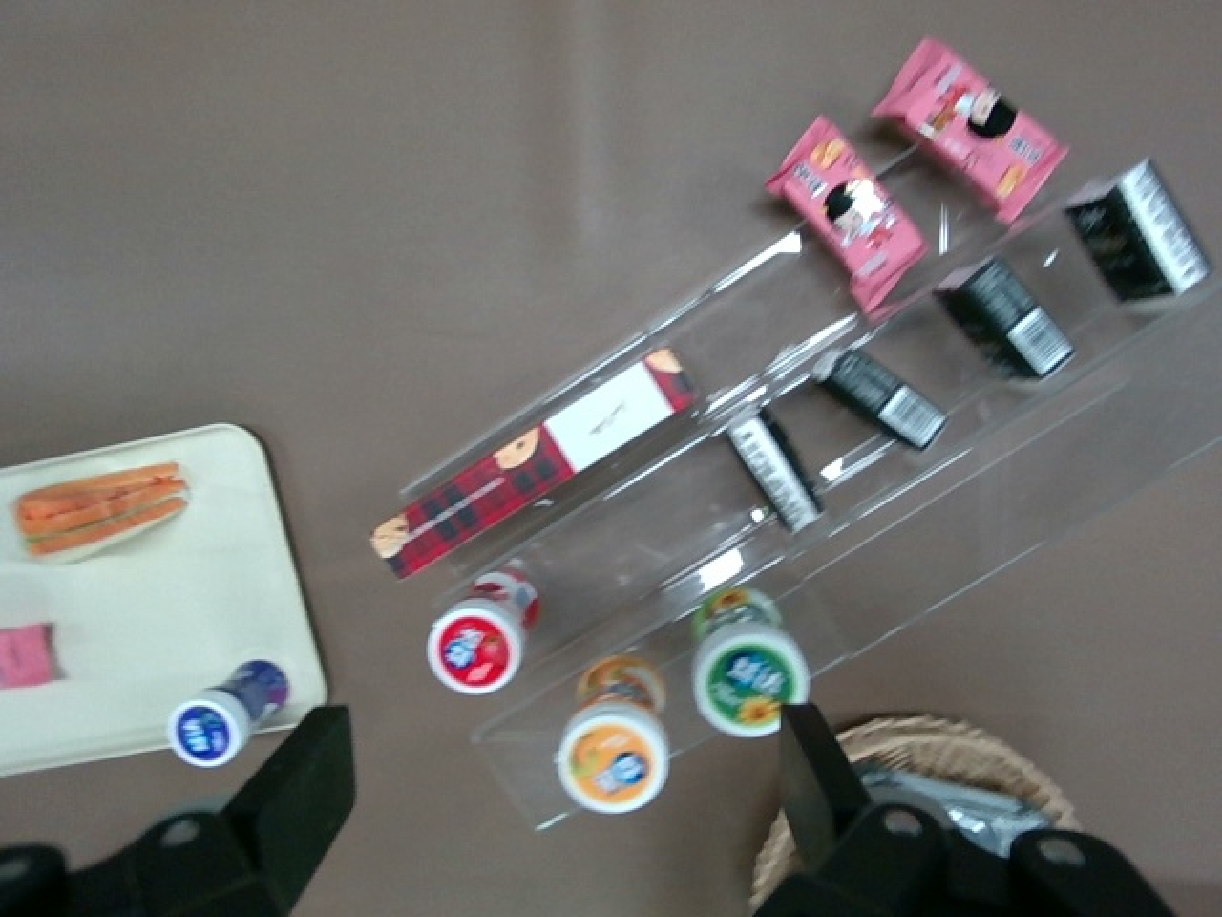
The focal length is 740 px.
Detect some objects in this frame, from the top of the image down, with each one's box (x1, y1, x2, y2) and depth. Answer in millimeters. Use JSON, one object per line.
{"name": "pink package", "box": [873, 38, 1067, 222], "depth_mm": 475}
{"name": "pink package", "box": [766, 117, 928, 315], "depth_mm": 487}
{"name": "small black box", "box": [1065, 160, 1211, 302], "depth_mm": 410}
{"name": "small black box", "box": [936, 258, 1075, 378], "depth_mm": 418}
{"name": "small black box", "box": [811, 350, 947, 449], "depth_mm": 427}
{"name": "red plaid cookie box", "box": [370, 350, 695, 579], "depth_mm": 472}
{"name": "small black box", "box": [727, 409, 823, 533], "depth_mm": 436}
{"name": "white tray", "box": [0, 424, 327, 776], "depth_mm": 635}
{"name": "sandwich", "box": [15, 462, 187, 562], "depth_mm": 564}
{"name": "pink snack packet", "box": [0, 625, 55, 690], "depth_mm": 631}
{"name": "wicker basket", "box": [750, 714, 1079, 913], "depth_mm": 562}

